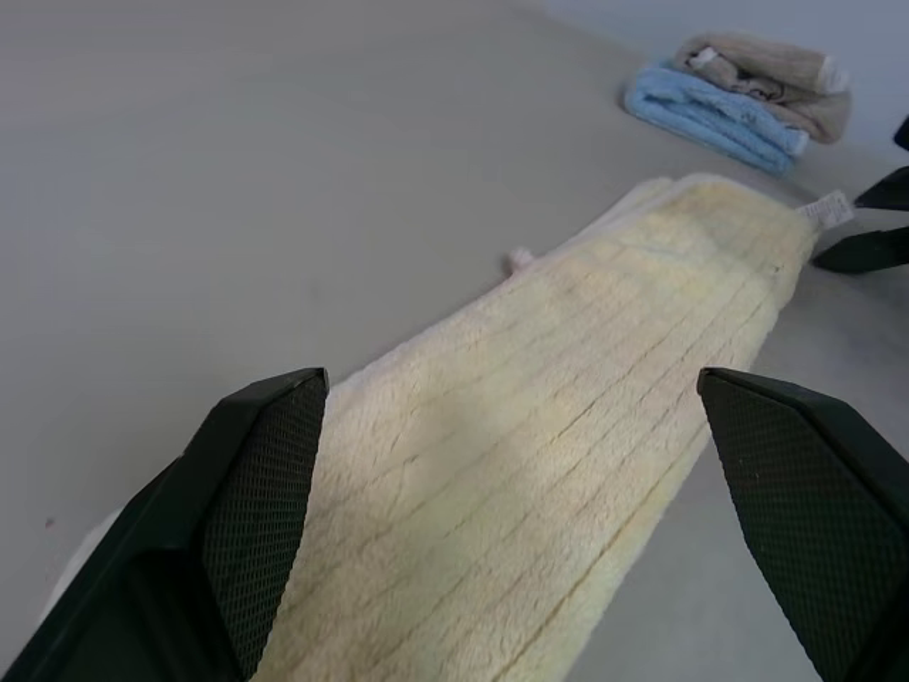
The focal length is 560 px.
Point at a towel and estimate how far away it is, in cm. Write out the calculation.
Pixel: (503, 461)
Endpoints: (379, 359), (654, 524)
Size in the image = √((654 - 379)² + (524 - 359)²) = 321 px
Physical size ≈ 11.9 cm
Distance from the camera = focal length × physical size / size in the image = 560 × 11.9 / 321 = 20.8 cm
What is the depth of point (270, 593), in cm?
7.5
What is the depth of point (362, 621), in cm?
15.0
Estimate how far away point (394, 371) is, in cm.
21.6
